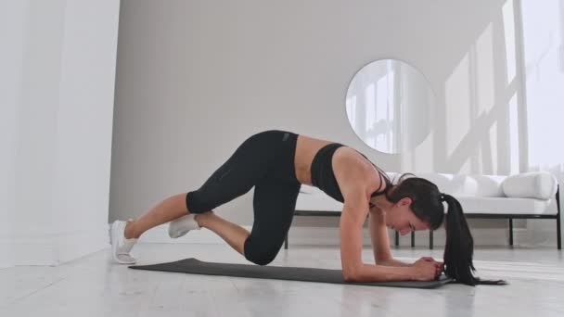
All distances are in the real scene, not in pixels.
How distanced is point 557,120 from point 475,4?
4.88 feet

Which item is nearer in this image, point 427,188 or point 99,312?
point 99,312

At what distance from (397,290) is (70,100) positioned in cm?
189

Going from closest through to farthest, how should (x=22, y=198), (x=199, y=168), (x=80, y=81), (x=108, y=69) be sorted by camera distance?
(x=22, y=198)
(x=80, y=81)
(x=108, y=69)
(x=199, y=168)

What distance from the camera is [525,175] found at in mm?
4828

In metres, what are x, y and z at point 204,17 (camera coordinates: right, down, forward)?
(-0.75, -1.37, 5.19)

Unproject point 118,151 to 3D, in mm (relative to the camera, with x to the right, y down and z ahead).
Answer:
(-1512, -64, 4938)

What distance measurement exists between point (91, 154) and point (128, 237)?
959mm

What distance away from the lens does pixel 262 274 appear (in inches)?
88.1

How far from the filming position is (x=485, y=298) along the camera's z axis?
5.59ft

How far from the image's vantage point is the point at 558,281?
232cm

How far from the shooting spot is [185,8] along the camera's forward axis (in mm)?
5176

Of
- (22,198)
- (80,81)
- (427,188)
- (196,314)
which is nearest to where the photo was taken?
(196,314)

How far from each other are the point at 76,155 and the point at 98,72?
79cm

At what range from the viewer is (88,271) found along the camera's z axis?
2.33 meters

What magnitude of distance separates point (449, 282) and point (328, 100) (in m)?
3.37

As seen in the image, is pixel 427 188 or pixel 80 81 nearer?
pixel 427 188

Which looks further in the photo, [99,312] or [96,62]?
[96,62]

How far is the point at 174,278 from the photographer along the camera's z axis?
6.89ft

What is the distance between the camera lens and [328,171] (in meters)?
2.05

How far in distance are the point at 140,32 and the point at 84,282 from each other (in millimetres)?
3596

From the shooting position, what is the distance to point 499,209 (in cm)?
459

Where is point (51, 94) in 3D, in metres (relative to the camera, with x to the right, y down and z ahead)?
(-1.08, -0.30, 2.51)
